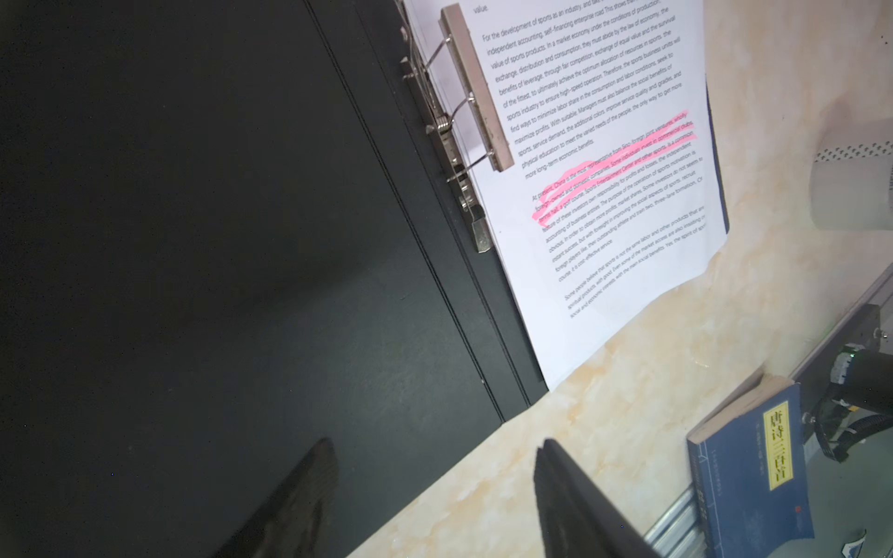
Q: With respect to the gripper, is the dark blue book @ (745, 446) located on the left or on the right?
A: right
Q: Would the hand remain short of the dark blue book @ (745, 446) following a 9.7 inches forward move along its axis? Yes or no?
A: no
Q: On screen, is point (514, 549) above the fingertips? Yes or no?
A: no
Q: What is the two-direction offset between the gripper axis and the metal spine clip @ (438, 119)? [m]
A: right: 0.004 meters, up: 0.084 meters
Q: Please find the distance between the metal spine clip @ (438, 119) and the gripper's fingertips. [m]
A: 0.140 meters
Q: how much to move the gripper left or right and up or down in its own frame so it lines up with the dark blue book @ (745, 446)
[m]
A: right: 0.300 meters, down: 0.181 meters
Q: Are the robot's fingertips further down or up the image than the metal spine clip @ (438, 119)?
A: down
